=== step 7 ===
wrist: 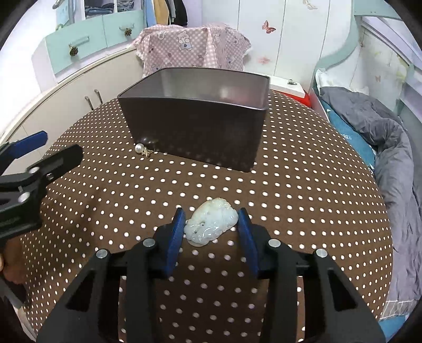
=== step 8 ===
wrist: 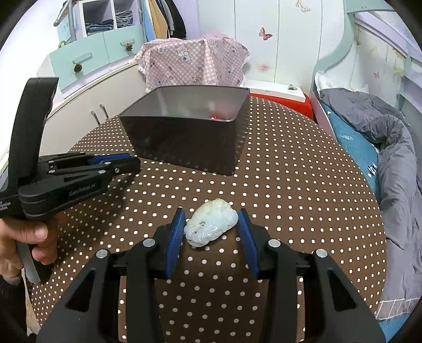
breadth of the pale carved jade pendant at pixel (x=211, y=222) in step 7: 1.1 in
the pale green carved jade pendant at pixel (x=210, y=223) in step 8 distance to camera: 4.5 in
